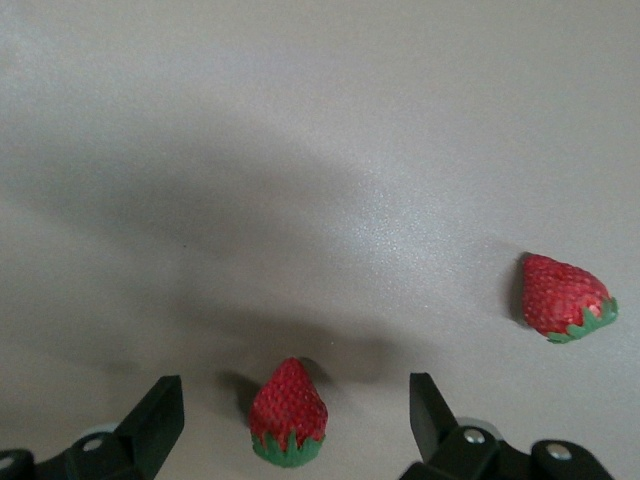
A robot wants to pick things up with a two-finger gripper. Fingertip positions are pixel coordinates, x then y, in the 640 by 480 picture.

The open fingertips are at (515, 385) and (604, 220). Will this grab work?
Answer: Yes

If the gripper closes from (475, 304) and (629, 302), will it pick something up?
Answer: Yes

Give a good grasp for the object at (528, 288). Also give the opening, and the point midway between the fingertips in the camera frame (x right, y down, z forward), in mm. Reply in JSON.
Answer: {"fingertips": [[521, 355], [566, 236]], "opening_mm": 54, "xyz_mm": [93, 23, 162]}

